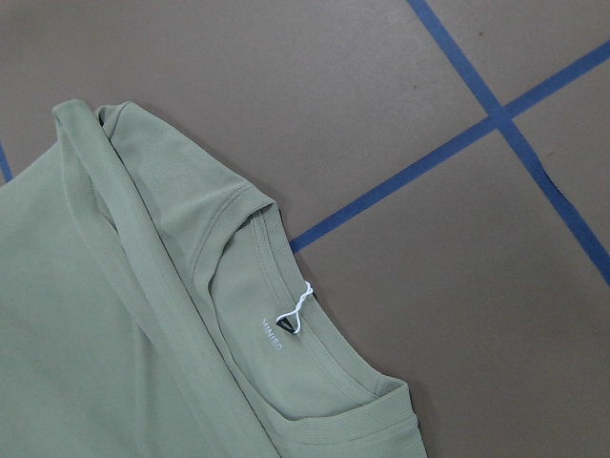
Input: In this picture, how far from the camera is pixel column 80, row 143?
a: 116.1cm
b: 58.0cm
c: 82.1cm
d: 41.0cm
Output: d: 41.0cm
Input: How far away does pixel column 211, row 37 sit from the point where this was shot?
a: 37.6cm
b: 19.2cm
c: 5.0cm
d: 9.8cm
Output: a: 37.6cm
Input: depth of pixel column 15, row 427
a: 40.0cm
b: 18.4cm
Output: a: 40.0cm
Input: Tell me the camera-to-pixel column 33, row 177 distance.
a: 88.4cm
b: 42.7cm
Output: b: 42.7cm
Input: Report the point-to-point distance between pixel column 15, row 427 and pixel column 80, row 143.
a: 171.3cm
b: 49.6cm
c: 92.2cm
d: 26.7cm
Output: d: 26.7cm
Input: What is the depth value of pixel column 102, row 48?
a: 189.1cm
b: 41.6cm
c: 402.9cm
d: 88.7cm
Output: b: 41.6cm
